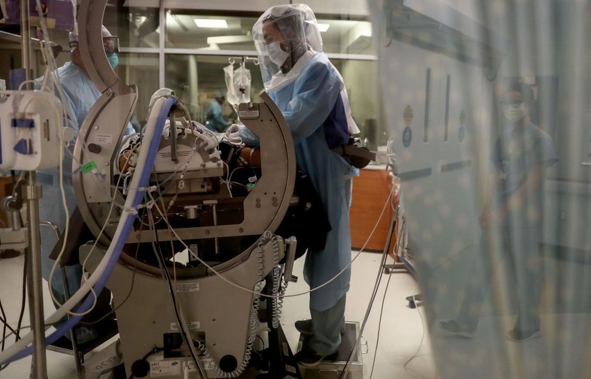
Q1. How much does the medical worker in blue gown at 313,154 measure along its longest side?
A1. 174 centimeters.

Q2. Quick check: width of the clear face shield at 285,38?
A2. 36 centimeters.

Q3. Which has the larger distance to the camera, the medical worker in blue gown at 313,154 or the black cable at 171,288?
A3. The medical worker in blue gown.

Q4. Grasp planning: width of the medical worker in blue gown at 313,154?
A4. 62 centimeters.

